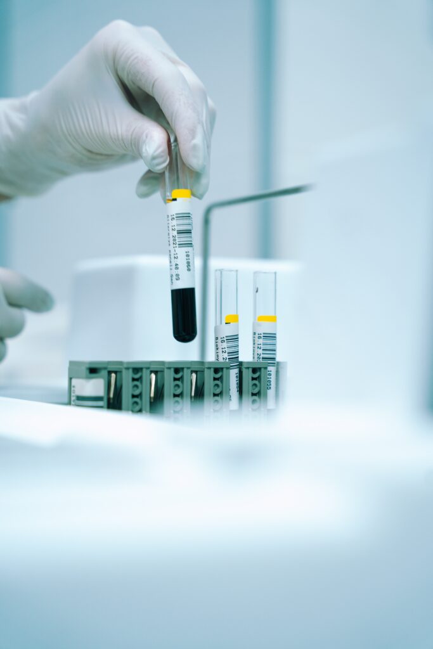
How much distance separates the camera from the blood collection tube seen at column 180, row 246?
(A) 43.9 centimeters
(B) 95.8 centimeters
A
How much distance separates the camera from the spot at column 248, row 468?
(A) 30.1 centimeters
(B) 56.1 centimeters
A
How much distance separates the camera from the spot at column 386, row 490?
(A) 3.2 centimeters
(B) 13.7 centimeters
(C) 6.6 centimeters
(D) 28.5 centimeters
D
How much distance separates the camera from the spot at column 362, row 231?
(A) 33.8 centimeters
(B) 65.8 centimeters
A
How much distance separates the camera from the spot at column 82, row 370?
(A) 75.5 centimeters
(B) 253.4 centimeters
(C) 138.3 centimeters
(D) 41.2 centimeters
D
